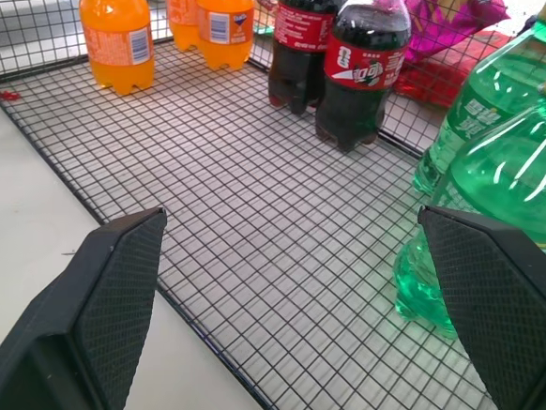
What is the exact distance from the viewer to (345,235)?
0.922 ft

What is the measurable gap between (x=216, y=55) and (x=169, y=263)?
26.5 centimetres

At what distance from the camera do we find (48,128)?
12.47 inches

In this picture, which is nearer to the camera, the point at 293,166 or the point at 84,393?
the point at 84,393

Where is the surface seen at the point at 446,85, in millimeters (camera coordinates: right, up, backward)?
(188, 130, -408)

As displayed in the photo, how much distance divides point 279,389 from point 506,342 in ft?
0.50

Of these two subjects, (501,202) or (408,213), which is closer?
(501,202)

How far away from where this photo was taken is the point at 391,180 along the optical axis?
13.17 inches

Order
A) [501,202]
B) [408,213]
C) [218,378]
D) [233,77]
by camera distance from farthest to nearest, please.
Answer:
1. [233,77]
2. [408,213]
3. [218,378]
4. [501,202]

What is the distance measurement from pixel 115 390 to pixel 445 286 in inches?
2.93

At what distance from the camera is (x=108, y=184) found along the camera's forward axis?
0.28 meters

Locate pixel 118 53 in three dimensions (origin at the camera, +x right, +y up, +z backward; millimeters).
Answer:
(-141, 139, -331)

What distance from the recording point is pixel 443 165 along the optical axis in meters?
0.29

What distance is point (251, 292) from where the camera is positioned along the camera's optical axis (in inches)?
9.27

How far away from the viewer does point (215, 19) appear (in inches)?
14.99

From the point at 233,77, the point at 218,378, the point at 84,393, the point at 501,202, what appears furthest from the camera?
the point at 233,77

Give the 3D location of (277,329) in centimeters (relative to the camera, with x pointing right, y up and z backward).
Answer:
(0.3, -7.4, -22.1)

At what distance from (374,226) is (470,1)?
0.902 feet

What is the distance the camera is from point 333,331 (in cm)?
22.5

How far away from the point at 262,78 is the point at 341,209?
21.0cm

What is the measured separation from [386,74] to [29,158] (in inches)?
11.44

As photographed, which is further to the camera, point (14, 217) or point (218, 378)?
point (14, 217)

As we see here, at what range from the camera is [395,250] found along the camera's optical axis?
0.912 ft
